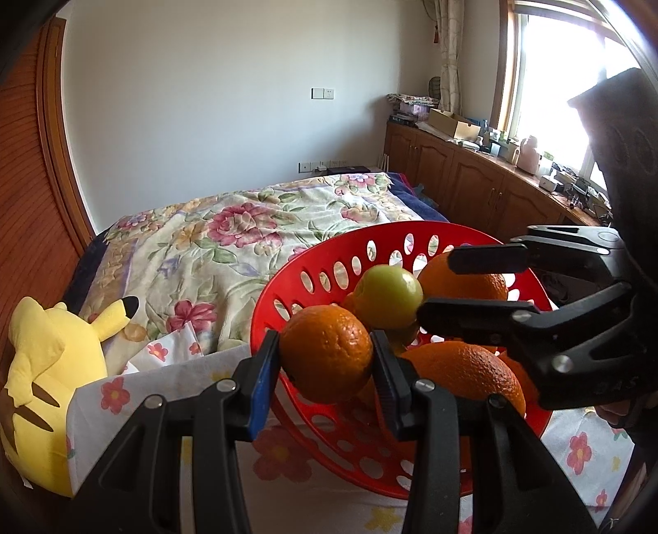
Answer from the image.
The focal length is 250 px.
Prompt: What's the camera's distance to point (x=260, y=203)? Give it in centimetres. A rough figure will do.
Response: 98 centimetres.

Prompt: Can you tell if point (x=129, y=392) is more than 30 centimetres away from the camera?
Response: Nope.

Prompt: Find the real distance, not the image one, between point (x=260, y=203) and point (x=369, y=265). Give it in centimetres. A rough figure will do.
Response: 85 centimetres.

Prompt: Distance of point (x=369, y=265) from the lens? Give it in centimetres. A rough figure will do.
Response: 24 centimetres.

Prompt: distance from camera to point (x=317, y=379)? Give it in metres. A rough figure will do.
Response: 0.09 metres.

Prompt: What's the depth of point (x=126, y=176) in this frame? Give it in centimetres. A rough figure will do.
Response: 130 centimetres.

